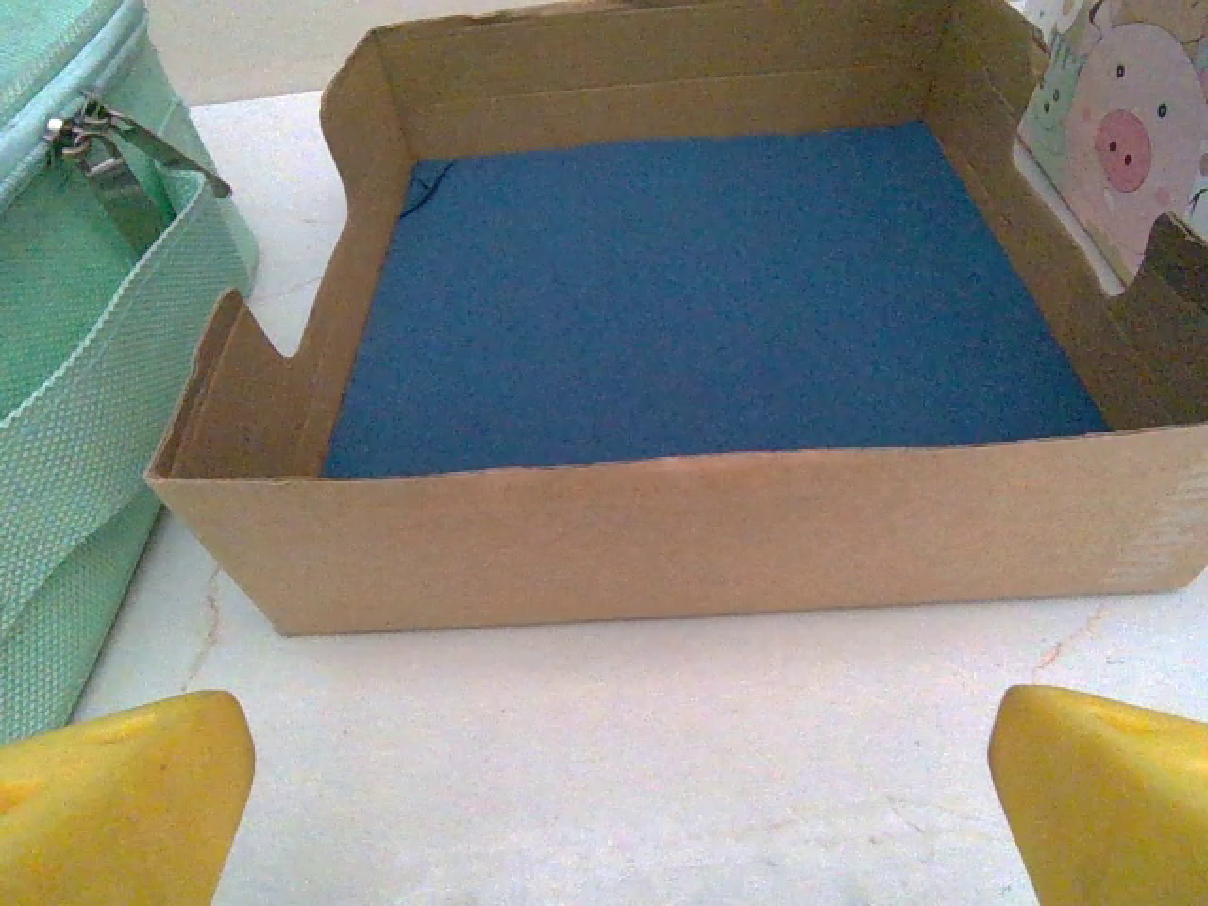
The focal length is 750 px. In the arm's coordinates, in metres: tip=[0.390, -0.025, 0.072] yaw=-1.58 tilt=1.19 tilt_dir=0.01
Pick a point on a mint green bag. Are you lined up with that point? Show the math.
Mint green bag: at (123, 244)
Where the gripper would land if it went straight down: (638, 852)
Gap right in the picture ~ -0.120 m
Gap up in the picture ~ 0.123 m
Picture right, in the arm's axes = (cos(yaw), sin(yaw)) = (cos(-1.58), sin(-1.58)) = (-0.009, -1.000)
Picture up, in the arm's axes = (-sin(yaw), cos(yaw)) = (1.000, -0.009)
Move = gap right * picture right + gap up * picture up = -0.120 * (-0.009, -1.000) + 0.123 * (1.000, -0.009) = (0.124, 0.119) m
Goal = tip + move = (0.390, -0.025) + (0.124, 0.119) = (0.514, 0.094) m
Length of the move = sqrt(0.124**2 + 0.119**2) = 0.172 m
Lined up (within 0.02 m)? 0.172 >= 0.02, so no
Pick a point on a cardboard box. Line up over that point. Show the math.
Cardboard box: at (740, 533)
Where the gripper would land if it went straight down: (638, 852)
Gap right in the picture ~ 0.022 m
Gap up in the picture ~ 0.044 m
Picture right, in the arm's axes = (cos(yaw), sin(yaw)) = (cos(-1.58), sin(-1.58)) = (-0.009, -1.000)
Picture up, in the arm's axes = (-sin(yaw), cos(yaw)) = (1.000, -0.009)
Move = gap right * picture right + gap up * picture up = 0.022 * (-0.009, -1.000) + 0.044 * (1.000, -0.009) = (0.044, -0.022) m
Goal = tip + move = (0.390, -0.025) + (0.044, -0.022) = (0.434, -0.047) m
Length of the move = sqrt(0.044**2 + (-0.022)**2) = 0.049 m
Already lined up (within 0.02 m)? 0.049 >= 0.02, so no
